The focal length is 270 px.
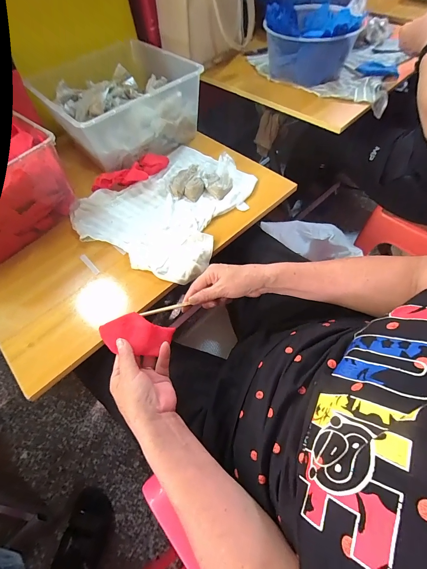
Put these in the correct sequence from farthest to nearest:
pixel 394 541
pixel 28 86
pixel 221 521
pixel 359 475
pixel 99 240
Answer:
pixel 28 86 → pixel 99 240 → pixel 221 521 → pixel 359 475 → pixel 394 541

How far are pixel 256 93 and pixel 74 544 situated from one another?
118.2 centimetres

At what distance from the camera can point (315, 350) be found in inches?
12.81

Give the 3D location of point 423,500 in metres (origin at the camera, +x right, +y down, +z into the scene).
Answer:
(0.111, 0.114, 0.143)

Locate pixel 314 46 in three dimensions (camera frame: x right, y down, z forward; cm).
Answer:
(22.7, -53.3, 60.8)

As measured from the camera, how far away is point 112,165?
58.0cm

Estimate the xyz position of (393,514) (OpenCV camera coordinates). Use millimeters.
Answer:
(99, 127, 150)

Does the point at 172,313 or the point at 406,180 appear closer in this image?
the point at 406,180

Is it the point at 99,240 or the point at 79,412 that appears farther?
the point at 79,412

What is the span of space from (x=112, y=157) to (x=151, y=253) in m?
0.248

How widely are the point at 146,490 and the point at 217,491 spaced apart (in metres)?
0.107

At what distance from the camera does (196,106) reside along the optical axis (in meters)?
0.633

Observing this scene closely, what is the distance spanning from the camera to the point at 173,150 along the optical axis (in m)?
0.663

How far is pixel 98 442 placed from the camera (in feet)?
2.598

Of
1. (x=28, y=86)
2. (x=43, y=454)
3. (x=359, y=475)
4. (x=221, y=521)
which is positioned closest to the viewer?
(x=359, y=475)

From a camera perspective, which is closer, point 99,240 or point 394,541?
point 394,541

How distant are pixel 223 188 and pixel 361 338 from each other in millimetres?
405

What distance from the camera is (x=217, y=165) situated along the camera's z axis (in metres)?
0.609

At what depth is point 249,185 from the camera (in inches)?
22.11

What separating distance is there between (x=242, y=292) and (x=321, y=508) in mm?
274

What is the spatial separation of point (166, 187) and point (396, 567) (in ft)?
1.933

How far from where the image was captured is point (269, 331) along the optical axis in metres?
0.445

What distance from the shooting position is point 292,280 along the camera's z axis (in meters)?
0.401
